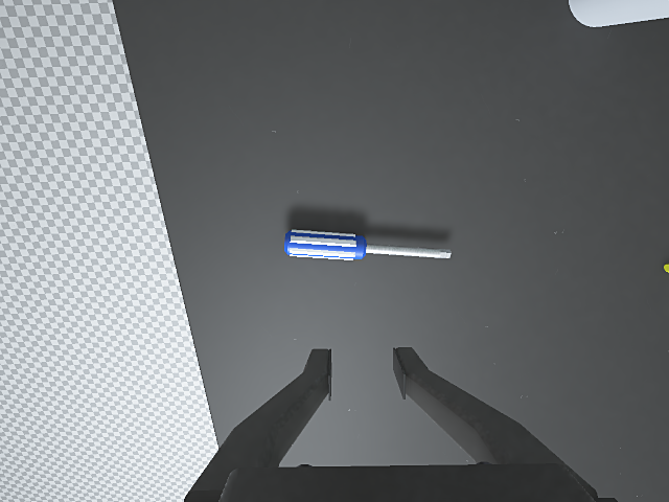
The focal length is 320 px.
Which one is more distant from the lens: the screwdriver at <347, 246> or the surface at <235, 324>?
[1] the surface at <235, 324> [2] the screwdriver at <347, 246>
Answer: [1]
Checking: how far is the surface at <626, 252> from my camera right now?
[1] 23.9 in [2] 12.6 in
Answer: [2]
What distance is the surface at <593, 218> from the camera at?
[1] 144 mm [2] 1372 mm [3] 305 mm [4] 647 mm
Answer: [3]
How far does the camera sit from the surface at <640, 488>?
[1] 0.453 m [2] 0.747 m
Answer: [1]
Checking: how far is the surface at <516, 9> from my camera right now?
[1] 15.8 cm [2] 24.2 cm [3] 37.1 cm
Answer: [2]
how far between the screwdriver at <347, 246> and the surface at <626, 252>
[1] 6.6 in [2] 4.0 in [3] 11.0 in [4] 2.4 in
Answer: [3]
